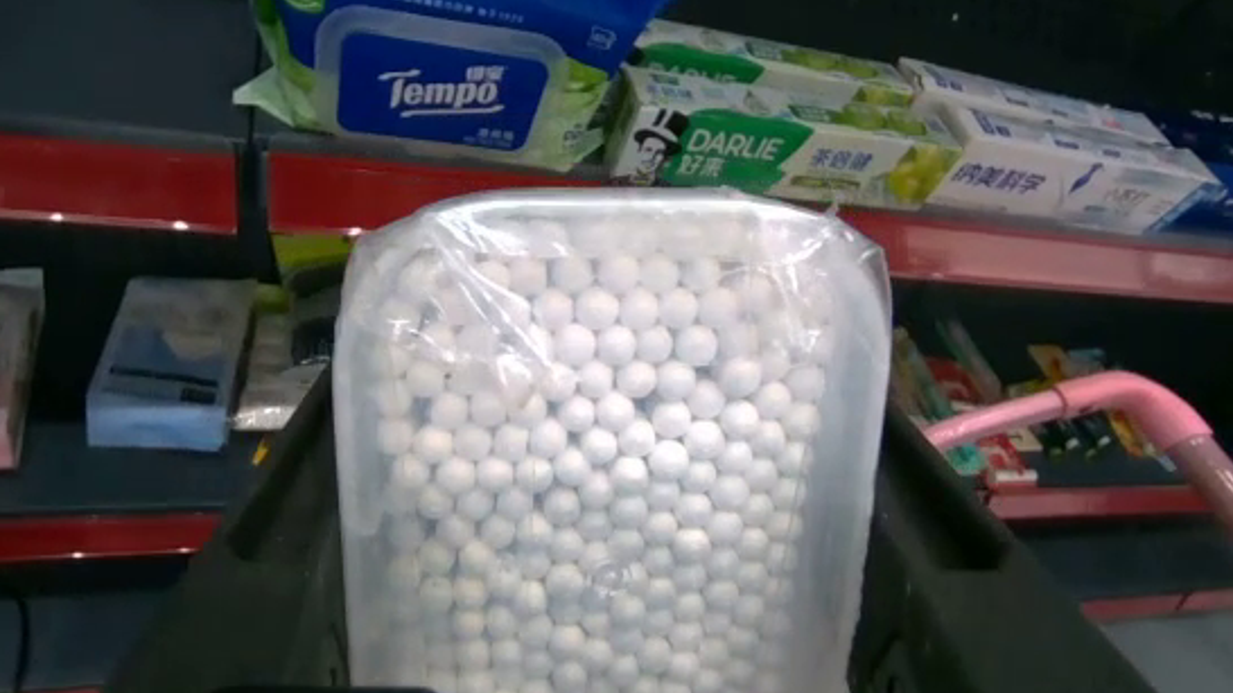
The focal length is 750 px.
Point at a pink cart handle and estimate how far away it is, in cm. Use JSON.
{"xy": [1123, 391], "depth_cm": 51.8}
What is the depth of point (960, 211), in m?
0.509
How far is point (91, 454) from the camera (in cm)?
69.5
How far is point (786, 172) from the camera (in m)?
0.445
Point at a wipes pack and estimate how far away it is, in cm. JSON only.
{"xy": [455, 57], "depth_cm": 34.2}
